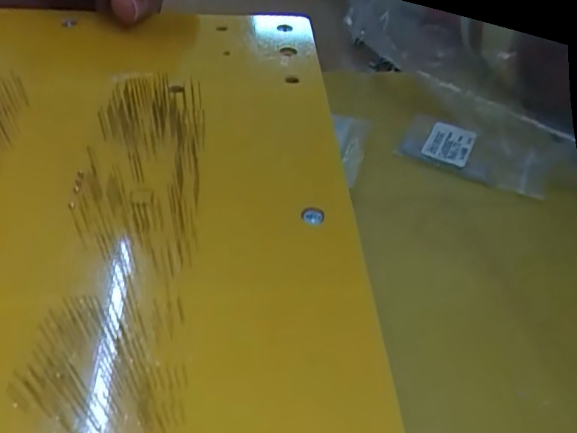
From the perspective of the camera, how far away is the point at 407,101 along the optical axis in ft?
0.825

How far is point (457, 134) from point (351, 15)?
12.2 cm

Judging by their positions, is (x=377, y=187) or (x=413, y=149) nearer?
(x=377, y=187)

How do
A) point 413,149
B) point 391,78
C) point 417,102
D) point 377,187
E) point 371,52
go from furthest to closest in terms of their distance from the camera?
point 371,52
point 391,78
point 417,102
point 413,149
point 377,187

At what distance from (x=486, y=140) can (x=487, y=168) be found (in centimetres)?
1.8

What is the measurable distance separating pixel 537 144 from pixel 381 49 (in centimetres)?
12.1

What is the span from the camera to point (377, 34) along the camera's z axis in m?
0.292

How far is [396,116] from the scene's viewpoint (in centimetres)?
24.1

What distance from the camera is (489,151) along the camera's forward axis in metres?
0.217

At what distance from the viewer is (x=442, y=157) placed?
0.215 metres

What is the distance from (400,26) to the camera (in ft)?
0.921

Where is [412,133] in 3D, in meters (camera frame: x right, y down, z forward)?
(0.060, -0.040, 0.226)

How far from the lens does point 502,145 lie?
0.708 feet

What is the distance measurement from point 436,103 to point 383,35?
2.93 inches

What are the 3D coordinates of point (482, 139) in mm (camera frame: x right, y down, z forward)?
(93, -37, 224)

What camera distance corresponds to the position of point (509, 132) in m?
0.221

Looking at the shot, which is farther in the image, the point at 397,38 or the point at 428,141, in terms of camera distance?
the point at 397,38

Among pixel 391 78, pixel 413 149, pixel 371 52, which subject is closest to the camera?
pixel 413 149

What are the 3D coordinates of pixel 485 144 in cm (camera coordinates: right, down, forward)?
(9.3, -3.4, 22.2)

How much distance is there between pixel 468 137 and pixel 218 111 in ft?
0.416

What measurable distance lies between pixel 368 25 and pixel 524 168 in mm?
147
